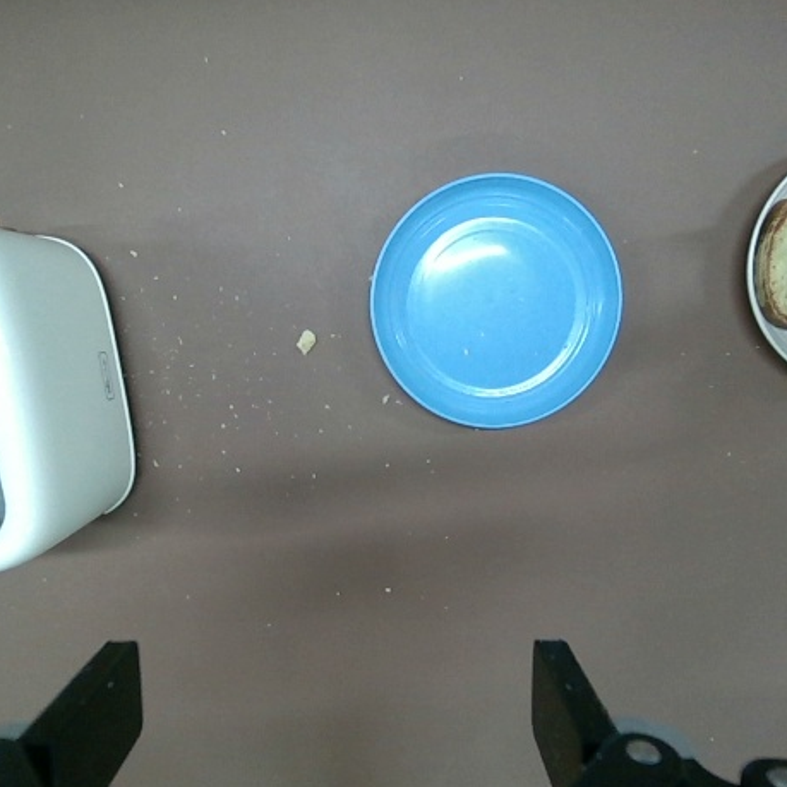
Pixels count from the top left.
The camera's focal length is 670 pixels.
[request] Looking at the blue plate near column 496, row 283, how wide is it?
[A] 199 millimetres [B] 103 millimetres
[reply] [A] 199 millimetres
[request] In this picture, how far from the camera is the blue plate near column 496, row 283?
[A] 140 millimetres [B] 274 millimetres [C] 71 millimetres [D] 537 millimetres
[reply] [D] 537 millimetres
